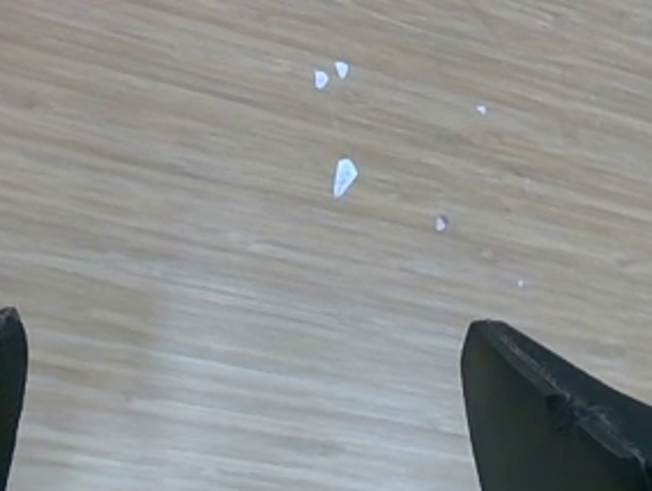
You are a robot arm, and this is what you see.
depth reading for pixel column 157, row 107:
34.9 cm
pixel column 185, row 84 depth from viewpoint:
35.3 cm
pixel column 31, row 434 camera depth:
32.6 cm
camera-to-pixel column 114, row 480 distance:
33.5 cm
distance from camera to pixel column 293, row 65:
36.8 cm
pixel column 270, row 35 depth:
36.5 cm
